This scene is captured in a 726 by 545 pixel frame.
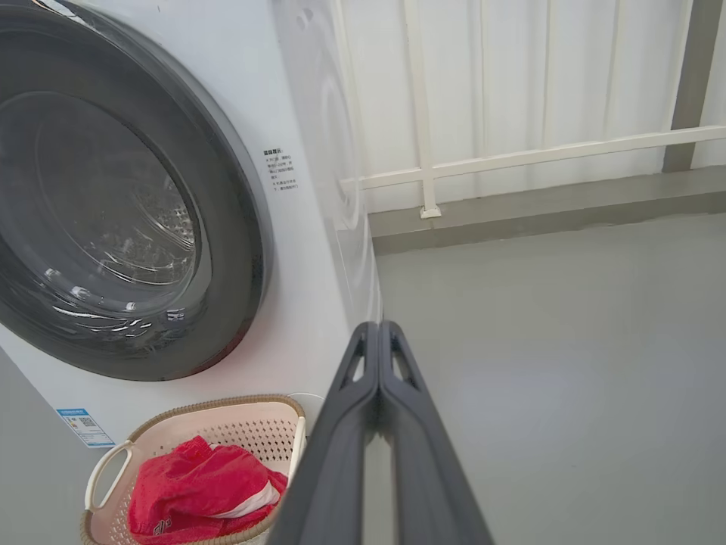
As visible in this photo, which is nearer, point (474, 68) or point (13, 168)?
point (13, 168)

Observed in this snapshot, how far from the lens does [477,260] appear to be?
1.246m

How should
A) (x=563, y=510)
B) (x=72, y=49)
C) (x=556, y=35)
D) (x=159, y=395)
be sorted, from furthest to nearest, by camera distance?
(x=556, y=35) > (x=159, y=395) > (x=563, y=510) > (x=72, y=49)

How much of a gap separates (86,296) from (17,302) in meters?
0.093

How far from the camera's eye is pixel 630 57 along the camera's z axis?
1.244 metres

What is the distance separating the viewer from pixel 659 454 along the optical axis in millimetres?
534

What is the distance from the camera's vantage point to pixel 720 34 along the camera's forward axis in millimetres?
1203

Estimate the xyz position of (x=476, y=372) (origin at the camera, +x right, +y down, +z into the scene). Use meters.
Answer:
(0.241, 0.215, 0.777)

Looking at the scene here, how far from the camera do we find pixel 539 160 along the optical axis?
4.418 ft

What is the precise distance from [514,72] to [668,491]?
1266 millimetres

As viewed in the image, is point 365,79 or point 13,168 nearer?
point 13,168

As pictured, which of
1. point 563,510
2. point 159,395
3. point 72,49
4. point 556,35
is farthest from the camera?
point 556,35

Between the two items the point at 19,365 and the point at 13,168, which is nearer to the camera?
the point at 13,168

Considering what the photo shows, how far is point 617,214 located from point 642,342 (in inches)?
25.95

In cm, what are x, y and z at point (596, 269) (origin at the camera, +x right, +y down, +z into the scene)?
(66.2, -0.7, 105.3)

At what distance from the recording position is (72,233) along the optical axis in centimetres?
56.2

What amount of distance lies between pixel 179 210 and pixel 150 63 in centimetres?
18.2

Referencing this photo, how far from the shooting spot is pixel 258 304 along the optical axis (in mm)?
497

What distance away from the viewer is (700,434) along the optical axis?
1.800 feet

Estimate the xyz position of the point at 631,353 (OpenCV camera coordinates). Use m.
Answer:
(0.550, 0.165, 0.742)

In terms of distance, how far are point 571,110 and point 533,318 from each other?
2.763 feet

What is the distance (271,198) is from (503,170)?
48.81 inches

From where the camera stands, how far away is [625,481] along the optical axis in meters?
0.507
